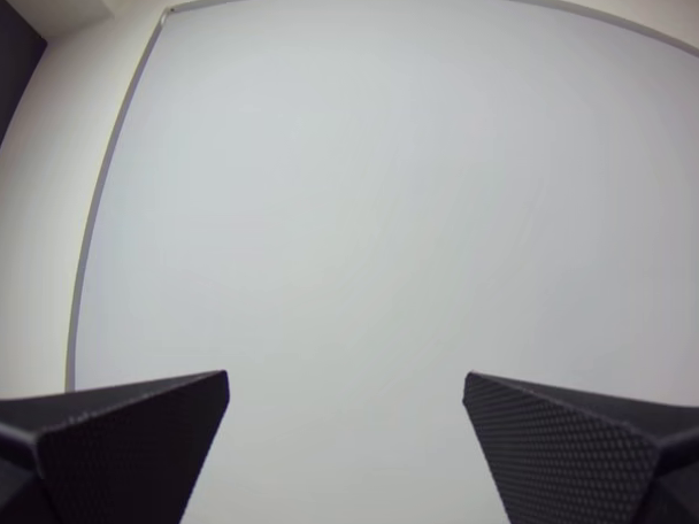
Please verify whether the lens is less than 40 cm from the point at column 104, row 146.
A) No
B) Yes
A)
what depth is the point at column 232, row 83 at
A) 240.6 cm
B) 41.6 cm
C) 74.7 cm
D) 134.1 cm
C)
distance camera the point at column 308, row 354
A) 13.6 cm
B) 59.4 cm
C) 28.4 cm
B)
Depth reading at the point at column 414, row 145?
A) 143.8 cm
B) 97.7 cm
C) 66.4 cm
C)
